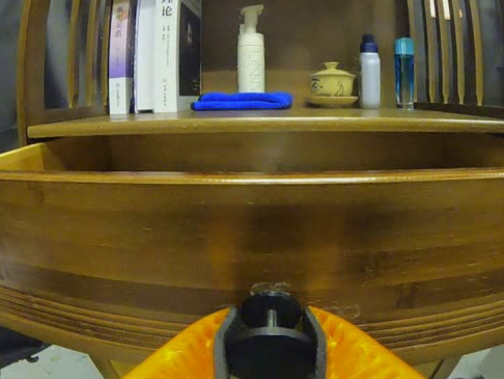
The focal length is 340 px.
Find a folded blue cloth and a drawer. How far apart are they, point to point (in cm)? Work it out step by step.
Folded blue cloth: pixel (243, 101), depth: about 48.2 cm
Drawer: pixel (276, 238), depth: about 14.4 cm
Difference in the image plane: about 15.3 cm
Depth difference = 48.2 - 14.4 = 33.8 cm
Straight-line distance = sqrt(difference in the image plane^2 + depth difference^2) = sqrt(15.3^2 + 33.8^2) = 37.1 cm
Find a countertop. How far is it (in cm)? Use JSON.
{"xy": [449, 120], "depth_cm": 28.5}
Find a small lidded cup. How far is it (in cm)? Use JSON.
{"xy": [334, 81], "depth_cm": 50.1}
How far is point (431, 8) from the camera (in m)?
0.462
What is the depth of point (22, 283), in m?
0.150
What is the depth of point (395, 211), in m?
0.141
